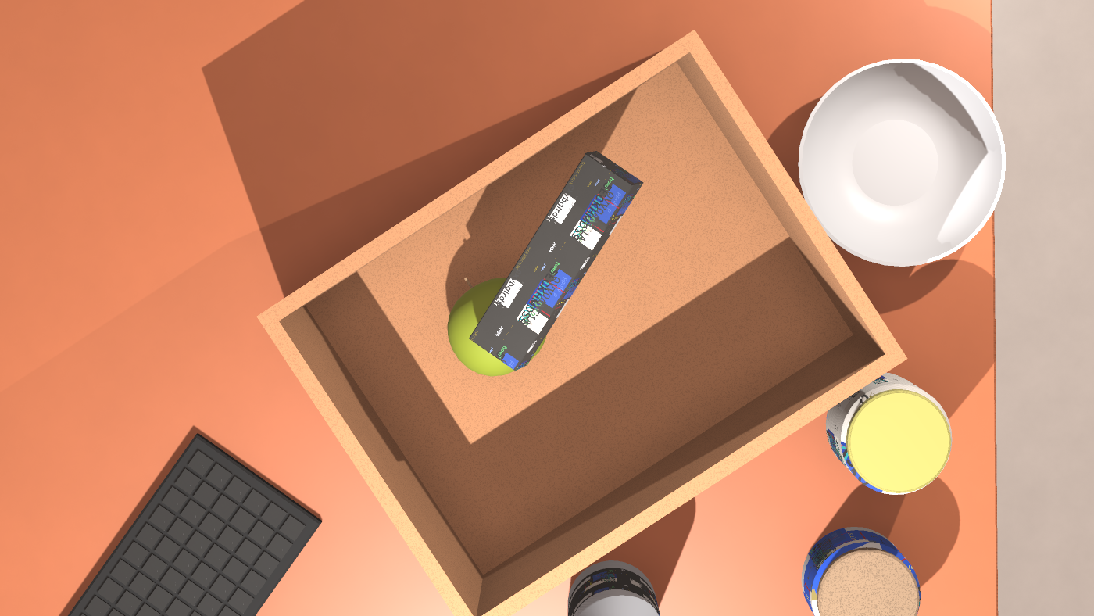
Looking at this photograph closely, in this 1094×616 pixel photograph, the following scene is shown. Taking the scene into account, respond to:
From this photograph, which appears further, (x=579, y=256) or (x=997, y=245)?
(x=997, y=245)

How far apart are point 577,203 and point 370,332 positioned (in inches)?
10.00

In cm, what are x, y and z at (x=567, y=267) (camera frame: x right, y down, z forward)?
(1.6, -3.2, 210.2)

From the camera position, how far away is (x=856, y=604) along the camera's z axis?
7.052ft

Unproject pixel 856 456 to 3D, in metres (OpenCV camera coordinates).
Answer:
(0.247, 0.118, 2.113)

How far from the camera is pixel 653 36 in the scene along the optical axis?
223.6 centimetres

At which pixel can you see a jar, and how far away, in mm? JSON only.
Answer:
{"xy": [891, 435], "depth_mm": 2112}

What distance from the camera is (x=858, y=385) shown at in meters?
2.03

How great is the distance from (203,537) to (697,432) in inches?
16.85

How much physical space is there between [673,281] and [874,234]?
0.17 m

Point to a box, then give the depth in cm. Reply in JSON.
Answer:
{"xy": [555, 259], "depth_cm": 210.4}

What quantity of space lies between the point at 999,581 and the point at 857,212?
108.0 cm

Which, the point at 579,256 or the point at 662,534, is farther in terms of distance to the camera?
the point at 662,534

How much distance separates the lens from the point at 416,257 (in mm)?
2244

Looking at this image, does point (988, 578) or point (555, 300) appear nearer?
point (555, 300)

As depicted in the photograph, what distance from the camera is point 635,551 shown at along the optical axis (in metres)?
2.26

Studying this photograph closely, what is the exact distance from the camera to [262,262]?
88.50 inches

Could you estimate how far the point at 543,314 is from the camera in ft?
6.93

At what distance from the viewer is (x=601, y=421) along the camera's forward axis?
2.25 metres
